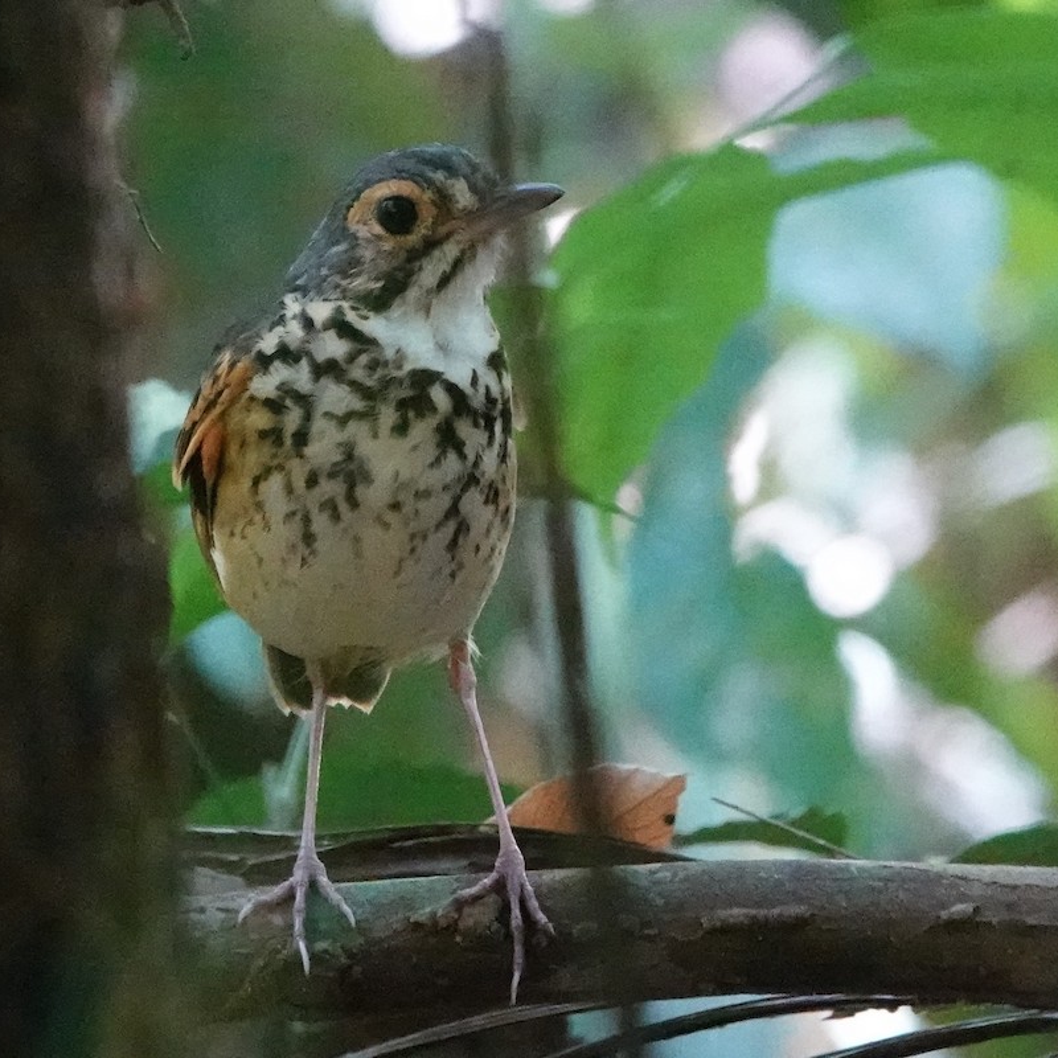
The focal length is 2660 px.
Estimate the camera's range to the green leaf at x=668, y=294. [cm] 44.6 centimeters
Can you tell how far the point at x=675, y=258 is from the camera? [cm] 44.4 centimeters
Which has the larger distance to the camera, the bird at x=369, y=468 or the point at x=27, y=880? the bird at x=369, y=468
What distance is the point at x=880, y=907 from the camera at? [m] 0.371 meters
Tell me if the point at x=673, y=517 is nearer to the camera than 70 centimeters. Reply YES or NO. YES
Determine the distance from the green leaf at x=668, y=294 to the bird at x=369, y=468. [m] 0.058 meters
